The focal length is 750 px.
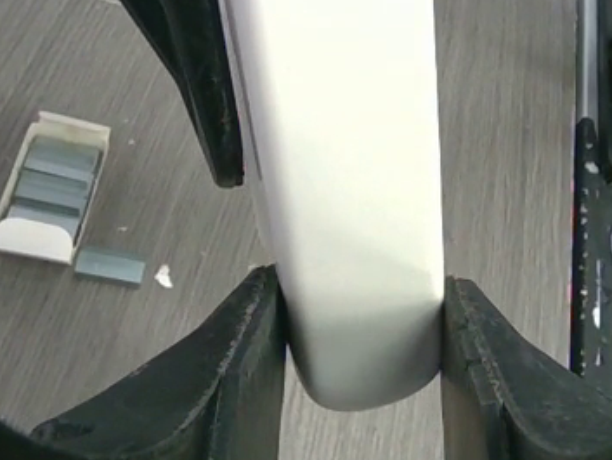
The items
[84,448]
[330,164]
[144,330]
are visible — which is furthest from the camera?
[144,330]

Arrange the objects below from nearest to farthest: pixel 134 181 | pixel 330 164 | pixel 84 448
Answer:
pixel 84 448
pixel 330 164
pixel 134 181

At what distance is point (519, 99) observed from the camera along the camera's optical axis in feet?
1.419

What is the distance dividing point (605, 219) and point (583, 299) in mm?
58

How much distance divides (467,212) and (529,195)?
0.145ft

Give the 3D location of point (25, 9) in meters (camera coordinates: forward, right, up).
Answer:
(0.363, -0.132, 0.105)

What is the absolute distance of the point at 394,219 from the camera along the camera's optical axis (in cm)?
11.7

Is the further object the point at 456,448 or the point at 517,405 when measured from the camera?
the point at 456,448

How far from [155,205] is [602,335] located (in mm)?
224

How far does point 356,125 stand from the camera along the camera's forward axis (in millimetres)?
108

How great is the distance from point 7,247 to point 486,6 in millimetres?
323

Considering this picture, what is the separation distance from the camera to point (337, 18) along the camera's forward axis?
100mm

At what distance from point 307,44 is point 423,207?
3.2cm

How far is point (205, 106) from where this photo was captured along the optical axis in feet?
0.485

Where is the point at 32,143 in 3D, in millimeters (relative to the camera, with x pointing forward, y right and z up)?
(318, -112, 36)

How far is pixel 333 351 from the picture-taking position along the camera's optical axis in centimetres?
12.8

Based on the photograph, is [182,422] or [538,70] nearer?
[182,422]

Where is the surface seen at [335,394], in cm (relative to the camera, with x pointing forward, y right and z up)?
(13.3, 0.6, -2.9)

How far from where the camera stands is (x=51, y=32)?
0.361 meters

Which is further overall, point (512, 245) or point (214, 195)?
point (512, 245)

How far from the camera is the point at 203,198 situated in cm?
34.0

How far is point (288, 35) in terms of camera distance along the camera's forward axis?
100 mm
